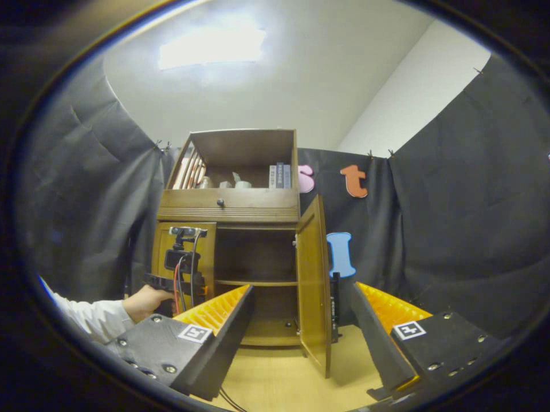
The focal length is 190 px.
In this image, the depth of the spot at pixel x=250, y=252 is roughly 86 centimeters.
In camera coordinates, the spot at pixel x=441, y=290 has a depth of 55 centimeters.
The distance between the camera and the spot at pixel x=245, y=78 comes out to 164 centimeters.
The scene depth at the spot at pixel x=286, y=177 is 98 centimeters.
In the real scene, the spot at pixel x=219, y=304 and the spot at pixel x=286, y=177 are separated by 90 centimeters, point to point.
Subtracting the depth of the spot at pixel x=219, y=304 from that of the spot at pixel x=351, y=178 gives 113 centimeters.
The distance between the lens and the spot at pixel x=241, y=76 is 161 centimeters.
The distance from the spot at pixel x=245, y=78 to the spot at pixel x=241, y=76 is 5 centimeters.
